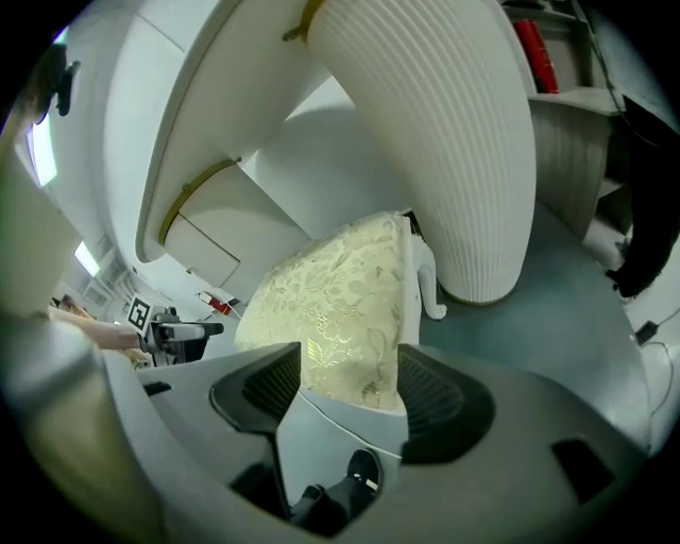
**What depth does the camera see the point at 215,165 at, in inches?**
roughly 12.9 in

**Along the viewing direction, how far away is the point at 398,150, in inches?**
roughly 8.5 in

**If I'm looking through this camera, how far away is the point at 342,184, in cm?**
roughly 65.3 cm

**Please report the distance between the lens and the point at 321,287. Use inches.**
roughly 8.1 in

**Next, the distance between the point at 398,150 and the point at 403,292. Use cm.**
roughly 22.6 cm

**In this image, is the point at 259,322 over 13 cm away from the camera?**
yes

